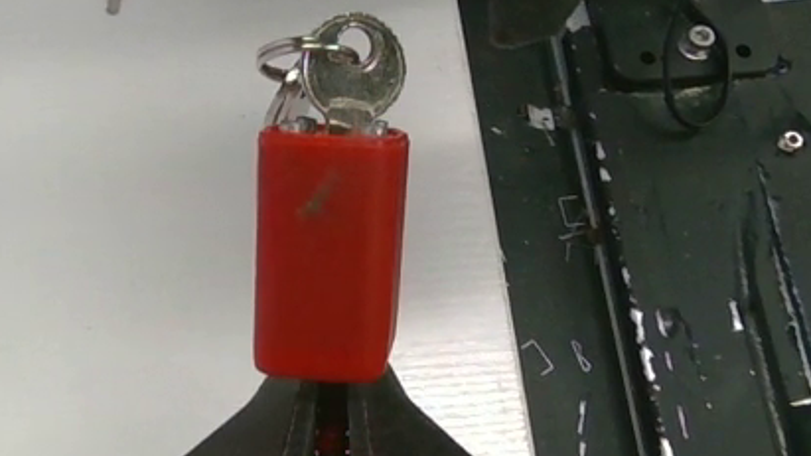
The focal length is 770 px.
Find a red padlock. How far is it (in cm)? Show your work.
Location: (330, 186)
Edges: (328, 382), (333, 133)
Size in the image = √((333 - 328)² + (382 - 133)²) = 249 px
Physical size ≈ 3.0 cm
Depth = focal length · physical size / size in the image = 770 · 3.0 / 249 = 9.3 cm
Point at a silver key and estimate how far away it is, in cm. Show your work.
Location: (348, 91)
Edges: (312, 103), (395, 40)
Size in the image = √((395 - 312)² + (103 - 40)²) = 104 px
Physical size ≈ 1.4 cm
Depth = focal length · physical size / size in the image = 770 · 1.4 / 104 = 10.4 cm
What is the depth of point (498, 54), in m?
0.336
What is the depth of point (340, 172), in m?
0.089
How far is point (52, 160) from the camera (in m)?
0.298
